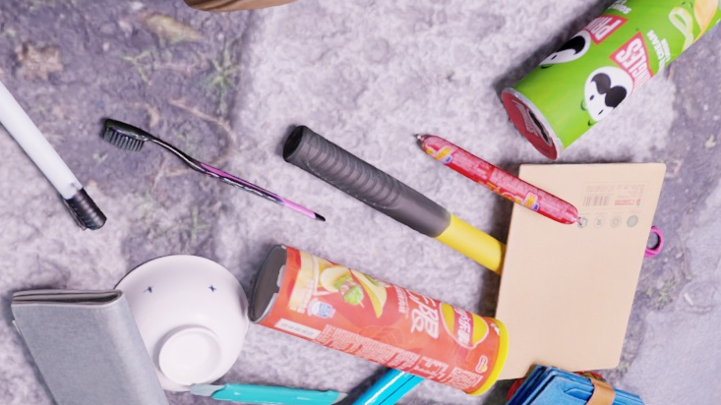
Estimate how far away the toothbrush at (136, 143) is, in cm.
69.2
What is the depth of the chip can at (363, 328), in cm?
75.5
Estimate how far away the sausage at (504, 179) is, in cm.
74.2
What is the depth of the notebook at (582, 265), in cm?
81.7
